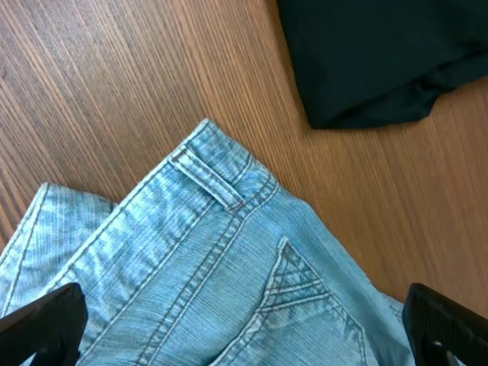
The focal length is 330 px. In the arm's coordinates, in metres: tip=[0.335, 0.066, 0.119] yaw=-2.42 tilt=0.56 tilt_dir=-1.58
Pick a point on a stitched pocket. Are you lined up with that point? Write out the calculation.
Stitched pocket: pixel (300, 323)
Spot straight below the gripper: (177, 235)
Error right in the image ≈ 0.090 m
Error up in the image ≈ -0.074 m
Image right, in the arm's axes = (cos(yaw), sin(yaw)) = (cos(-2.42), sin(-2.42)) = (-0.751, -0.661)
Image up, in the arm's axes = (-sin(yaw), cos(yaw)) = (0.661, -0.751)
Move = error right · image right + error up · image up = 0.090 · (-0.751, -0.661) + (-0.074) · (0.661, -0.751) = (-0.117, -0.004) m
Goal = tip + move = (0.335, 0.066) + (-0.117, -0.004) = (0.218, 0.062) m
Distance to move = √((-0.117)² + (-0.004)²) = 0.117 m
Lined up (within 0.02 m)? 0.117 ≥ 0.02, so no
